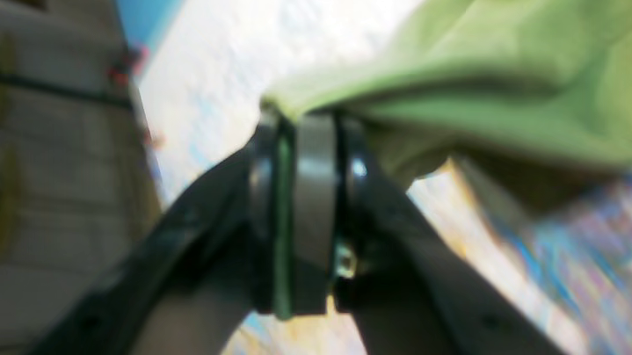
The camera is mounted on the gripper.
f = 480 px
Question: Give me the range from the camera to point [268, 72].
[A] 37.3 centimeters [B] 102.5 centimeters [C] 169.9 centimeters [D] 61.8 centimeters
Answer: D

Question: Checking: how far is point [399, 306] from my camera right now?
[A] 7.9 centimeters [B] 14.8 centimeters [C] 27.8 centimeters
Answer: A

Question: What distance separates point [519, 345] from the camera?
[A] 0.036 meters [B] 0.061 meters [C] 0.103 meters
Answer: B

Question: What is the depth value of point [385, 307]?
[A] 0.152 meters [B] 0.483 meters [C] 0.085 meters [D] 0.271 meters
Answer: C

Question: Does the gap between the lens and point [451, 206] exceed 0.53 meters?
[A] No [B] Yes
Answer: A

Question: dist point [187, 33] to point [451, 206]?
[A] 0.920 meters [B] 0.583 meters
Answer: B

